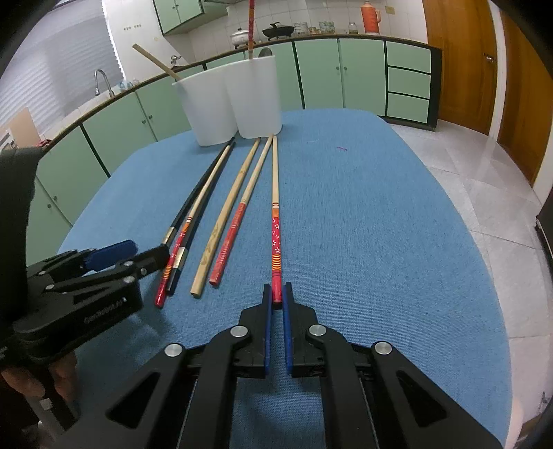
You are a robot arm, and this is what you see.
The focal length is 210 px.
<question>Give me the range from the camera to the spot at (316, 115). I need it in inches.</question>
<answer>12.7 in.</answer>
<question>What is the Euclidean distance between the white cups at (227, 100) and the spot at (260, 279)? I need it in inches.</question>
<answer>10.1 in.</answer>
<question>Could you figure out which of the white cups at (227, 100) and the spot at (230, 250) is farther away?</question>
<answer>The white cups at (227, 100).</answer>
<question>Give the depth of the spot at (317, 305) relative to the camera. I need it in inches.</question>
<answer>4.5 in.</answer>
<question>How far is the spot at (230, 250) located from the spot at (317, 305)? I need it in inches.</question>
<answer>2.9 in.</answer>
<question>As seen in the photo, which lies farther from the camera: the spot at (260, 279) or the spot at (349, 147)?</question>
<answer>The spot at (349, 147).</answer>
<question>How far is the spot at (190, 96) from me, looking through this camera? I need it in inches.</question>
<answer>9.2 in.</answer>
